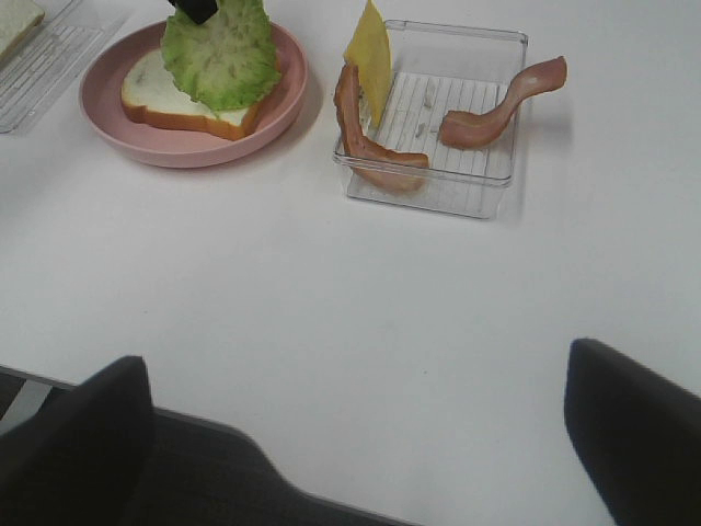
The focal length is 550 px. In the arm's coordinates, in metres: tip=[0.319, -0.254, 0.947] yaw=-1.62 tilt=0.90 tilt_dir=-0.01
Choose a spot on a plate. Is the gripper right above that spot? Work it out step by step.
Plate: pixel (169, 148)
Going straight down, the gripper lands at: (360, 496)
Gap right in the picture ≈ -0.159 m
Gap up in the picture ≈ 0.278 m
Picture right, in the arm's axes = (cos(yaw), sin(yaw)) = (cos(-1.62), sin(-1.62)) = (-0.049, -0.999)
Picture up, in the arm's axes = (-sin(yaw), cos(yaw)) = (0.999, -0.049)
Move = gap right × picture right + gap up × picture up = -0.159 × (-0.049, -0.999) + 0.278 × (0.999, -0.049) = (0.286, 0.145) m
Goal = tip + move = (0.319, -0.254) + (0.286, 0.145) = (0.605, -0.109) m
Length of the move = √(0.286² + 0.145²) = 0.321 m
Lined up (within 0.02 m)? 0.321 ≥ 0.02, so no
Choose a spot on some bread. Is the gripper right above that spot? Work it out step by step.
Bread: pixel (151, 101)
Going straight down, the gripper lands at: (360, 496)
Gap right in the picture ≈ -0.175 m
Gap up in the picture ≈ 0.318 m
Picture right, in the arm's axes = (cos(yaw), sin(yaw)) = (cos(-1.62), sin(-1.62)) = (-0.049, -0.999)
Picture up, in the arm's axes = (-sin(yaw), cos(yaw)) = (0.999, -0.049)
Move = gap right × picture right + gap up × picture up = -0.175 × (-0.049, -0.999) + 0.318 × (0.999, -0.049) = (0.326, 0.159) m
Goal = tip + move = (0.319, -0.254) + (0.326, 0.159) = (0.645, -0.095) m
Length of the move = √(0.326² + 0.159²) = 0.363 m
Lined up (within 0.02 m)? 0.363 ≥ 0.02, so no
